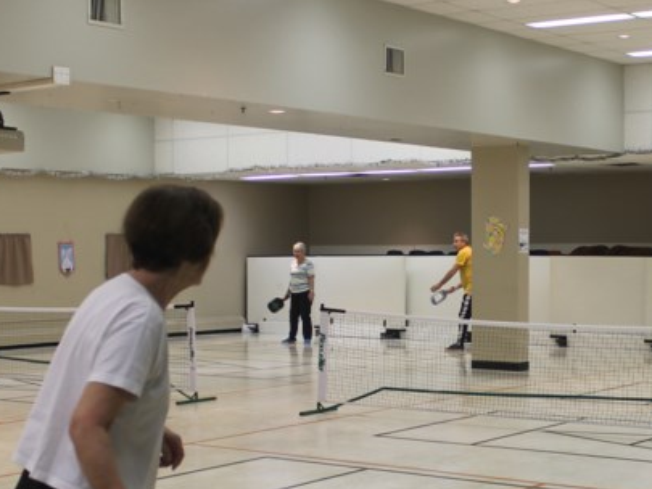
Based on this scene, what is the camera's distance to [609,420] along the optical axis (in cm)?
1135

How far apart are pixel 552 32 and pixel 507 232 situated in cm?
263

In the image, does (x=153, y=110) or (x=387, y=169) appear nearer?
(x=153, y=110)

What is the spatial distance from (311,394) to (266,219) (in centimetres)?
1282

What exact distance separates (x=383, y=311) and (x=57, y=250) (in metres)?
5.91

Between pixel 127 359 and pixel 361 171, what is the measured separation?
18.8 meters

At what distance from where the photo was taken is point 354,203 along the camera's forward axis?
88.3 ft

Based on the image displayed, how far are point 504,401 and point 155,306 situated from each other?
34.7 feet

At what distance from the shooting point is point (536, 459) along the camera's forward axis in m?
9.27

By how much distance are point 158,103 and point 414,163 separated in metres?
8.61

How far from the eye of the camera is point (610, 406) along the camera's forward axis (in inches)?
496

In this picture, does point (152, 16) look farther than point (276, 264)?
No

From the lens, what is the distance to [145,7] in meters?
11.3

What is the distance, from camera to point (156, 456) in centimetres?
317

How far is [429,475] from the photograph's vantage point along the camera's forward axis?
8648 millimetres

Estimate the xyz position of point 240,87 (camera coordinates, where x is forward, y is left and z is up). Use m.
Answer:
(12.06, 0.79, 1.47)

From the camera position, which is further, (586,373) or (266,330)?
(266,330)

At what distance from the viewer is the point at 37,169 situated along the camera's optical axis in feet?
70.4

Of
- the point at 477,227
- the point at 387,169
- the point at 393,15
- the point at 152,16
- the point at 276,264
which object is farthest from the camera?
the point at 276,264

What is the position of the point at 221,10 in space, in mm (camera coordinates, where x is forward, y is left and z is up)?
(12009, 957, 2169)

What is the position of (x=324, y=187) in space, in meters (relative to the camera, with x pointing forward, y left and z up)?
(27.16, 0.02, 1.21)

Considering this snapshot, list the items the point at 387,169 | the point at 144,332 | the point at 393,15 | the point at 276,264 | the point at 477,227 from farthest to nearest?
the point at 276,264
the point at 387,169
the point at 477,227
the point at 393,15
the point at 144,332

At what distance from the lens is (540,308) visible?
68.1ft
